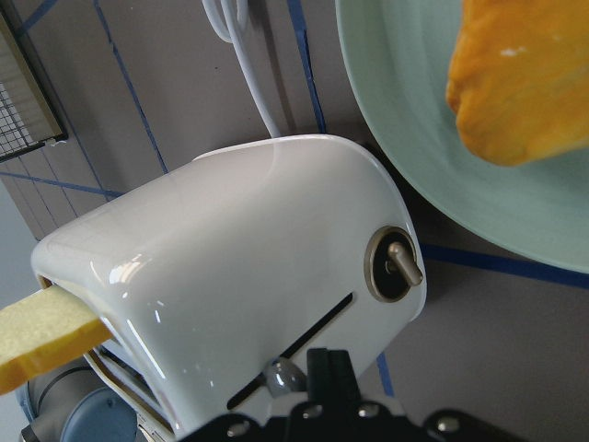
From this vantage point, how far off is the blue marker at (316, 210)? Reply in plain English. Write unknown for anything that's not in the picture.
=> unknown
Point to the toaster, then give the depth in inches. Write unknown for anything that's not in the picture.
=> (229, 266), 6.7 in
How much distance separates the camera from point (280, 158)? Reply in plain English.
=> The depth is 9.0 in.
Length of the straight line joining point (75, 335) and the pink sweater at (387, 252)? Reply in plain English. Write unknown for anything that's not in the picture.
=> unknown
